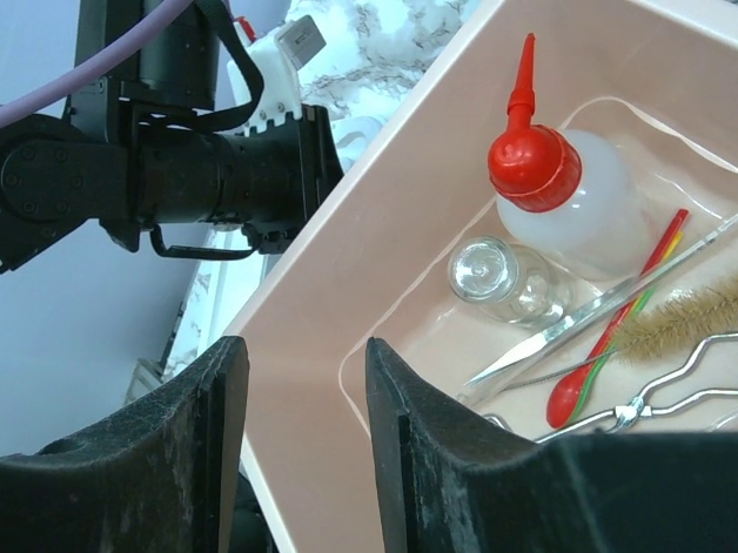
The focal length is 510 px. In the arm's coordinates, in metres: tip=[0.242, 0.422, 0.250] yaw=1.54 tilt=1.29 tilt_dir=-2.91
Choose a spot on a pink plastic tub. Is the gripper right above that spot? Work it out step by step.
Pink plastic tub: pixel (374, 251)
Spot straight below the gripper: (564, 399)
Offset right in the image ~ -0.066 m
Offset up in the image ~ 0.085 m
Image right, in the arm's axes = (cos(yaw), sin(yaw)) = (cos(1.54), sin(1.54)) = (0.031, 1.000)
Image up, in the arm's axes = (-sin(yaw), cos(yaw)) = (-1.000, 0.031)
Move = offset right * image right + offset up * image up = -0.066 * (0.031, 1.000) + 0.085 * (-1.000, 0.031) = (-0.087, -0.063) m
Target = tip + move = (0.242, 0.422) + (-0.087, -0.063) = (0.155, 0.359) m
Length of the move = sqrt((-0.087)**2 + (-0.063)**2) = 0.107 m
Lined up (within 0.02 m)? 0.107 >= 0.02, so no
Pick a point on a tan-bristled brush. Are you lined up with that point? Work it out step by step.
Tan-bristled brush: pixel (716, 310)
Spot straight below the gripper: (564, 399)
Offset right in the image ~ 0.085 m
Offset up in the image ~ 0.041 m
Image right, in the arm's axes = (cos(yaw), sin(yaw)) = (cos(1.54), sin(1.54)) = (0.031, 1.000)
Image up, in the arm's axes = (-sin(yaw), cos(yaw)) = (-1.000, 0.031)
Move = offset right * image right + offset up * image up = 0.085 * (0.031, 1.000) + 0.041 * (-1.000, 0.031) = (-0.038, 0.086) m
Target = tip + move = (0.242, 0.422) + (-0.038, 0.086) = (0.204, 0.508) m
Length of the move = sqrt((-0.038)**2 + 0.086**2) = 0.094 m
Lined up (within 0.02 m)? 0.094 >= 0.02, so no
